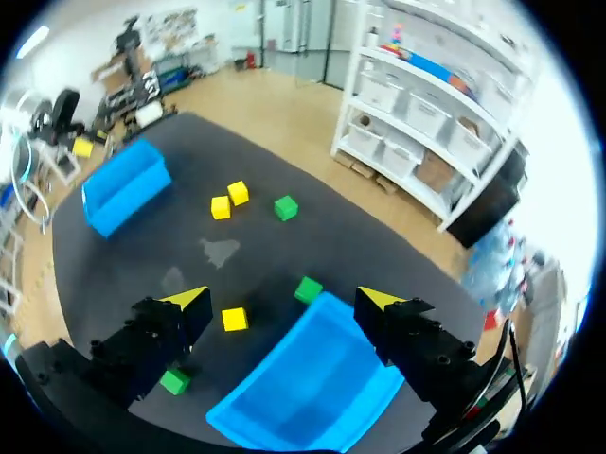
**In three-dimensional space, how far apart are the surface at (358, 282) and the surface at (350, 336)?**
9.2 centimetres

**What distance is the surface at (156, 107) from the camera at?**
174.3 centimetres

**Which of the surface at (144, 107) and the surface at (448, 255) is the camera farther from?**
The surface at (144, 107)

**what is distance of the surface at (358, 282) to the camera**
30.9 centimetres

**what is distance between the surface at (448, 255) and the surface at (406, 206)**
52.2 centimetres

